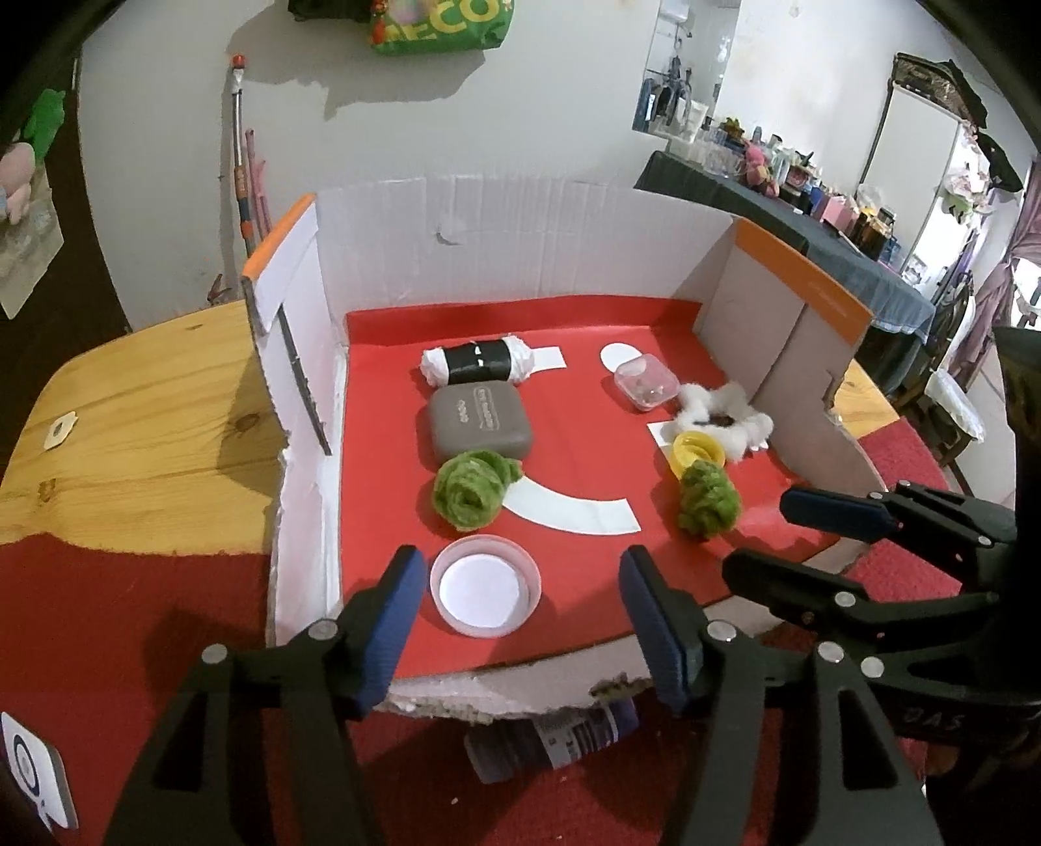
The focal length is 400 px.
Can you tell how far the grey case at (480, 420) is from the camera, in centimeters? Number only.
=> 18.9
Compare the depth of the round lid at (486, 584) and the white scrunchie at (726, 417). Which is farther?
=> white scrunchie
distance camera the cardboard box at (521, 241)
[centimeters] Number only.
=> 22.0
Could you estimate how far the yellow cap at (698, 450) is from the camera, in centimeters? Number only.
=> 20.5
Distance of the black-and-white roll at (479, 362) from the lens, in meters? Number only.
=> 0.210
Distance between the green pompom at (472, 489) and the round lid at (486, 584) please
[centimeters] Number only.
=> 3.8
